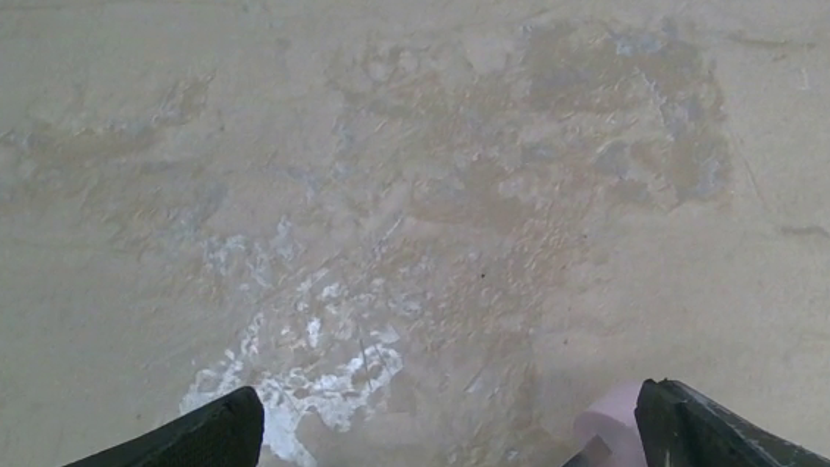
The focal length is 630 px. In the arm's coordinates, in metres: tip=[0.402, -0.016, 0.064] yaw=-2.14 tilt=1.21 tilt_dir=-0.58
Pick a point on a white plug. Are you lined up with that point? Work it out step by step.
White plug: pixel (607, 460)
Where the gripper would land, going straight down: (463, 425)
Error right in the picture ≈ 0.041 m
Error up in the picture ≈ -0.012 m
Picture right, in the arm's axes = (cos(yaw), sin(yaw)) = (cos(-2.14), sin(-2.14)) = (-0.539, -0.842)
Picture up, in the arm's axes = (-sin(yaw), cos(yaw)) = (0.842, -0.539)
Move = error right × picture right + error up × picture up = 0.041 × (-0.539, -0.842) + (-0.012) × (0.842, -0.539) = (-0.032, -0.028) m
Target = tip + move = (0.402, -0.016) + (-0.032, -0.028) = (0.370, -0.044) m
Distance to move = √((-0.032)² + (-0.028)²) = 0.043 m
Lined up (within 0.02 m)? 0.043 ≥ 0.02, so no
